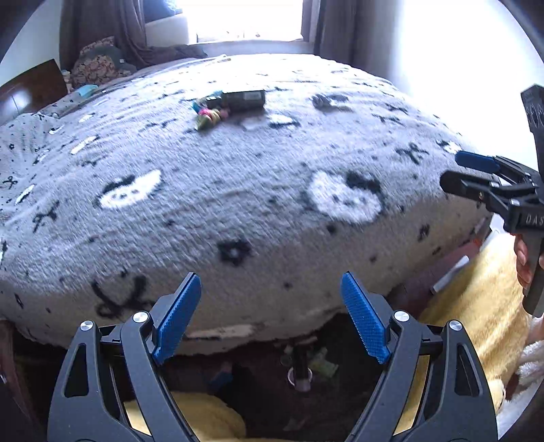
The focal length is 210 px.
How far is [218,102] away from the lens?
0.321 m

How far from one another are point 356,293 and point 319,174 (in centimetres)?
15.9

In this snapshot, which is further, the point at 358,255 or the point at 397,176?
the point at 397,176

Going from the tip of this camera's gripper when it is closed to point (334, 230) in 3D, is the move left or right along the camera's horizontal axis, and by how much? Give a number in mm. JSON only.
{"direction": "right", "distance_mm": 59}

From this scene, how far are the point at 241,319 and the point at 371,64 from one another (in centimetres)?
206.9

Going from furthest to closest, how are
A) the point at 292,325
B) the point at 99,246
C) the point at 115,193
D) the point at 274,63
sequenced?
the point at 274,63 → the point at 292,325 → the point at 115,193 → the point at 99,246

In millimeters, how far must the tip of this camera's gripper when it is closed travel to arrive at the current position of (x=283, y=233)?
62

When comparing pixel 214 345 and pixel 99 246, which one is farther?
pixel 214 345

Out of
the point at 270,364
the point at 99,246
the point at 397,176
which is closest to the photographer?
the point at 99,246

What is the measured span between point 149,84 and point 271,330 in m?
0.923

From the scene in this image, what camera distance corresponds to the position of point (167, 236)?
17.5cm

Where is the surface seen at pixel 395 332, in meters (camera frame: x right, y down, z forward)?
(0.048, 0.044, 0.063)

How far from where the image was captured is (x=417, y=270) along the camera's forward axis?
0.317 metres

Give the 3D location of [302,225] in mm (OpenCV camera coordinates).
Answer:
(28, 6, 191)

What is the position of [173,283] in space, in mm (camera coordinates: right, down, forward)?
(-87, 57, 163)

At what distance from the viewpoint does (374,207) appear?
8.19 inches

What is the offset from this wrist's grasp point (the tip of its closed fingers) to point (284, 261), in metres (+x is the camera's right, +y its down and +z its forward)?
(0.011, 0.004, 0.054)

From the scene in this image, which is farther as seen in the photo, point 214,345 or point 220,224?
point 214,345

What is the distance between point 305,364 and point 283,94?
677mm

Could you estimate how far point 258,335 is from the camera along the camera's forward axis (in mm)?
263

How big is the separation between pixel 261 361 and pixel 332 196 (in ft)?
1.612

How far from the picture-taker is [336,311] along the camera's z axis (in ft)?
1.017

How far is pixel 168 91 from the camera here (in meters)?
0.492

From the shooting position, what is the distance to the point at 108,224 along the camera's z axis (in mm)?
176

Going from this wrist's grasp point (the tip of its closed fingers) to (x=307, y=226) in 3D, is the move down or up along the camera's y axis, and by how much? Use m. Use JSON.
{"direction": "up", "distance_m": 0.028}

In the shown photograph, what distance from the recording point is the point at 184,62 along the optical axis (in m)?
1.070

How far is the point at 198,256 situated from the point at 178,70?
1.036 m
